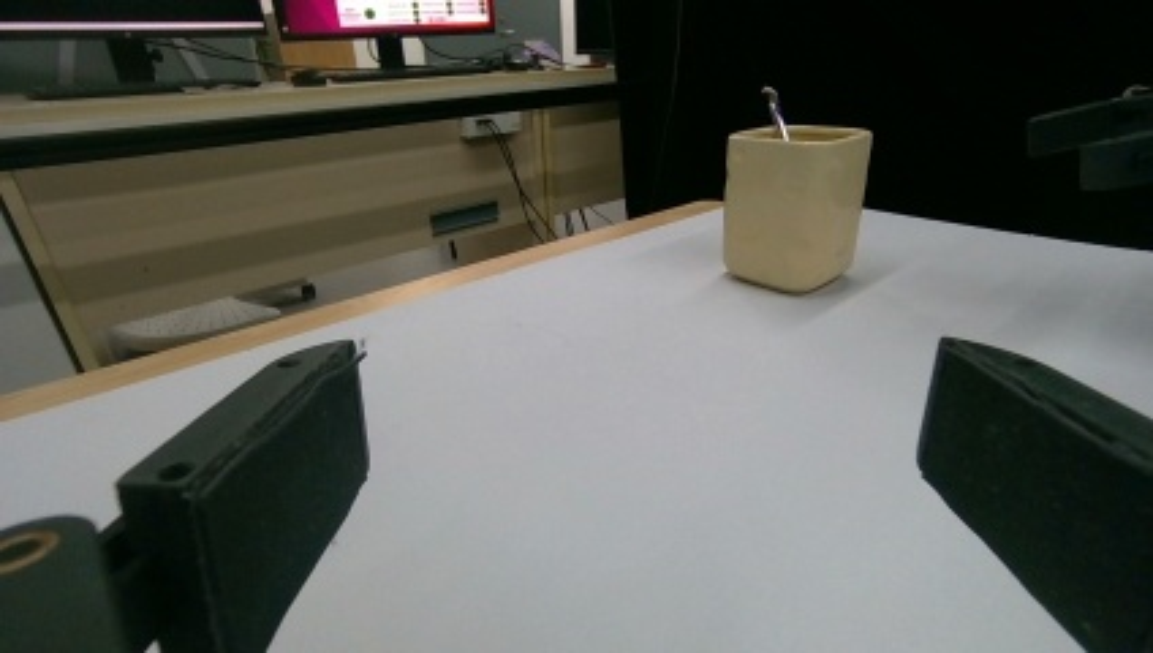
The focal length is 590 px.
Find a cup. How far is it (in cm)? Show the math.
Position in the image: (795, 186)
Opposite edges: (724, 204), (859, 212)
Span in pixels = √((859 - 724)² + (212 - 204)²) = 135 px
True span ≈ 9.7 cm
Depth = focal length × true span / span in pixels = 590 × 9.7 / 135 = 42.4 cm
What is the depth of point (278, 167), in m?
1.303
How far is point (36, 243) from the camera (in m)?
1.094
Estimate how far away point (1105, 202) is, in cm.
76.8
